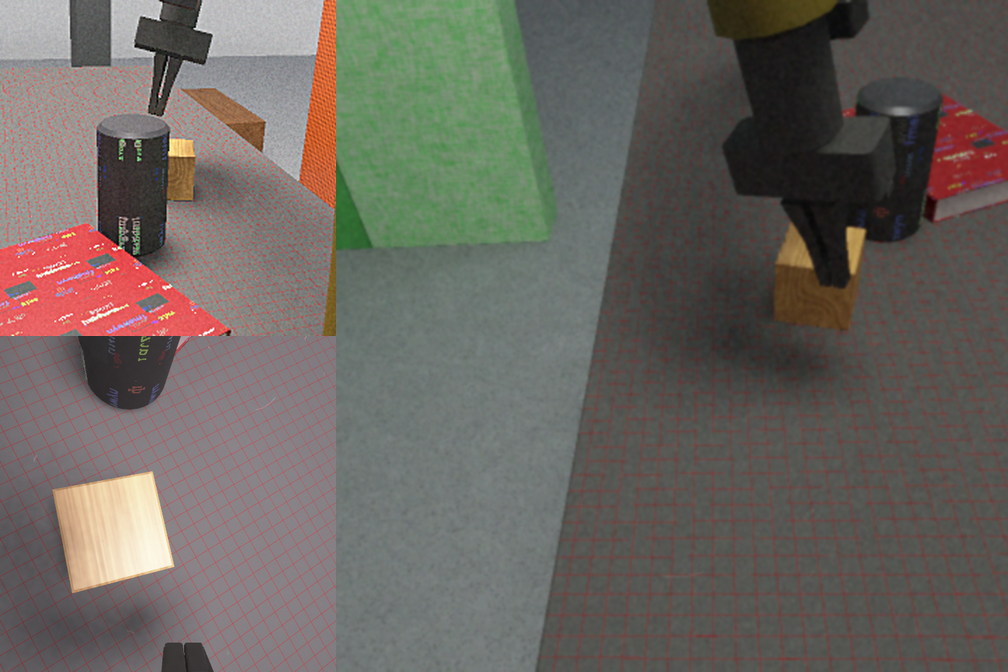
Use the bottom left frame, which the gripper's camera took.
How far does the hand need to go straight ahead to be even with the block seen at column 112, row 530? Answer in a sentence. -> Measured along the approach axis, the fingertips are short of the block seen at column 112, row 530 by 2.3cm.
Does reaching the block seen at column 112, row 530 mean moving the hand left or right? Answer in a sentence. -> Horizontally, the block seen at column 112, row 530 is offset from the gripper to the left.
